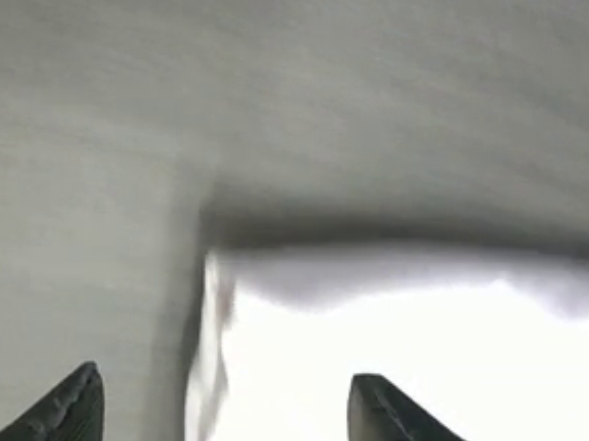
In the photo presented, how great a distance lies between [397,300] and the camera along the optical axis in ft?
0.832

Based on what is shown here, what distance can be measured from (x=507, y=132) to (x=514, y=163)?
1.2cm

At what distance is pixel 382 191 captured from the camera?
26.7 centimetres

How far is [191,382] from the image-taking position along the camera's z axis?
27.0 cm

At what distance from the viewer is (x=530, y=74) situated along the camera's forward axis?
0.856ft

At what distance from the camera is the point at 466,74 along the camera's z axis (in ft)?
0.839

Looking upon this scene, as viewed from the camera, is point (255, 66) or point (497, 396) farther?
point (497, 396)

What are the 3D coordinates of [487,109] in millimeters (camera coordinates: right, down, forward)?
(61, -35, 263)

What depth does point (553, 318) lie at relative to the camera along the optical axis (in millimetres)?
271

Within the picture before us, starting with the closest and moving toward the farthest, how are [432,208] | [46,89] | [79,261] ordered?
[46,89]
[79,261]
[432,208]

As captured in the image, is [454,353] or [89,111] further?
[454,353]

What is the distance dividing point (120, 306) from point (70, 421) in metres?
0.153

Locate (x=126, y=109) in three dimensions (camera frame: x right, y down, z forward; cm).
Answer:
(-4.9, -3.2, 23.4)

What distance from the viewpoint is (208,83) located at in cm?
23.6

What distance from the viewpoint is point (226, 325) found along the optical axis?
24.2 cm

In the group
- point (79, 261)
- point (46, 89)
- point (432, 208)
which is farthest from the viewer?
point (432, 208)

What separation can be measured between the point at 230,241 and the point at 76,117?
0.063 metres

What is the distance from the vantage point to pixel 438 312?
26.0 centimetres

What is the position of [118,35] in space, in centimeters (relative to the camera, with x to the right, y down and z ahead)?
(-4.9, -5.1, 22.4)

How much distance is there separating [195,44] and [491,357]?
0.142 meters

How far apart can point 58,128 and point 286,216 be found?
0.076 meters
